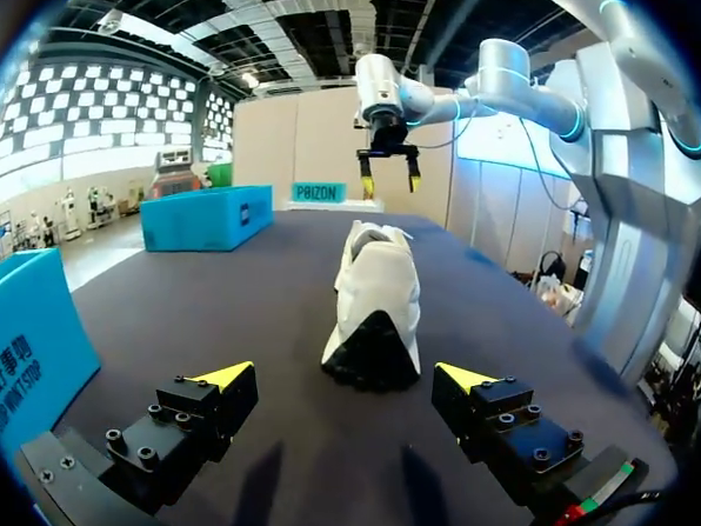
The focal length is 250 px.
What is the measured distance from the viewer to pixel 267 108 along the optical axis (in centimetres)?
225.1

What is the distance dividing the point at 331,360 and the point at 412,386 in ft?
0.26

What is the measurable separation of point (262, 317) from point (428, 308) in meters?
0.23

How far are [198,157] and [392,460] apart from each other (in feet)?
22.86

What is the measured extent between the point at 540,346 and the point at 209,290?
49.4cm

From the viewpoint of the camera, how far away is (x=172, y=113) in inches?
168.17

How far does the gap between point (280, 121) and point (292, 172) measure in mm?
599

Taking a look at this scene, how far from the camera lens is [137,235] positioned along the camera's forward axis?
3517 mm

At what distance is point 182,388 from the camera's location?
0.06 metres

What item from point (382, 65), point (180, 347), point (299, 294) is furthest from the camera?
point (382, 65)

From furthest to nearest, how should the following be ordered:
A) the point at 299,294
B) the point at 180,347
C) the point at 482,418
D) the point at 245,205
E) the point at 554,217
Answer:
the point at 554,217
the point at 245,205
the point at 299,294
the point at 180,347
the point at 482,418

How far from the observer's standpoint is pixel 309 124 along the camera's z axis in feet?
7.37

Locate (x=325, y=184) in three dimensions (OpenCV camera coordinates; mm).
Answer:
(-198, -624, 1893)

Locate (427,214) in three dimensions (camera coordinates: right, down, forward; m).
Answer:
(0.733, -0.462, 2.263)

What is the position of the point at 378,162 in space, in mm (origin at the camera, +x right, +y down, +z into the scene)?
(259, -932, 2179)

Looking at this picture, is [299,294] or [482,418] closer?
[482,418]

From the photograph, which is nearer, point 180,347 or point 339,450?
point 339,450

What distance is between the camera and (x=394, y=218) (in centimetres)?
104.4

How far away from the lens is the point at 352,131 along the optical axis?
220.7cm

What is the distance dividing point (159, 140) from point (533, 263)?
25.126 feet

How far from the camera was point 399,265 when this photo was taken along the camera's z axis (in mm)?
174

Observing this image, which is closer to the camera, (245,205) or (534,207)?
(245,205)

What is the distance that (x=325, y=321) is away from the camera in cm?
29.7
